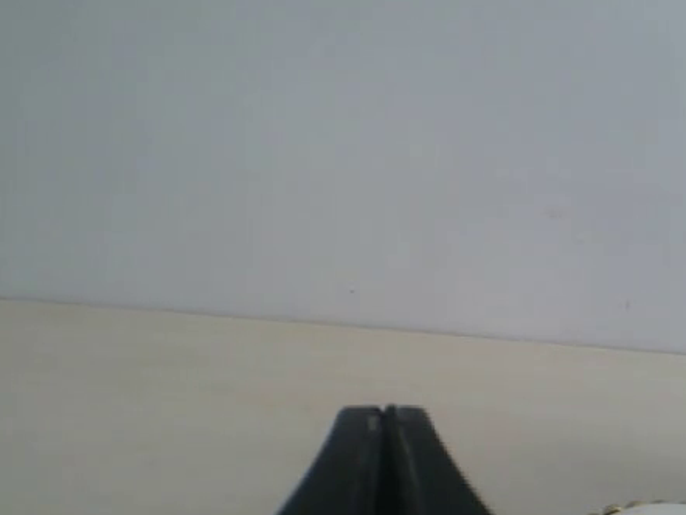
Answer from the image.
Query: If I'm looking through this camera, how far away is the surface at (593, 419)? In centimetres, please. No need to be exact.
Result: 58 centimetres
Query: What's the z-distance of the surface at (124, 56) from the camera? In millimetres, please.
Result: 623 millimetres
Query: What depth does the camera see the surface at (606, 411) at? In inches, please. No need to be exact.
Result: 23 inches
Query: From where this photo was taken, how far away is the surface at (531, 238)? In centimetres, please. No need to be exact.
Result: 66 centimetres
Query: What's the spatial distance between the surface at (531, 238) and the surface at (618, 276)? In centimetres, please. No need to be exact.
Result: 9 centimetres
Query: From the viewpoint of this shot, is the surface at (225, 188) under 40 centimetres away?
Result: Nope
